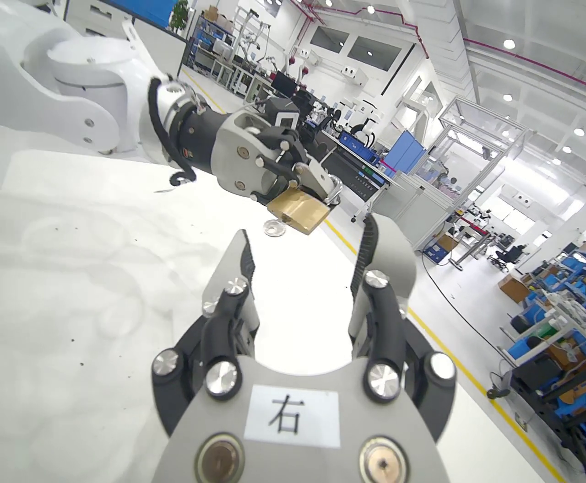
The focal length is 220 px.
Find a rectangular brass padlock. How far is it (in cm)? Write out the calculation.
Position in the image: (294, 206)
Endpoints: (288, 225), (306, 194)
Size in the image = sqrt((306 - 288)^2 + (225 - 194)^2) = 36 px
Real size ≈ 3.4 cm
Depth = focal length * real size / size in the image = 220 * 3.4 / 36 = 20.8 cm
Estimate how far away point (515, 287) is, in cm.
458.8
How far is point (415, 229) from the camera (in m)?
3.123
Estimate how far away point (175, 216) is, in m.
0.390
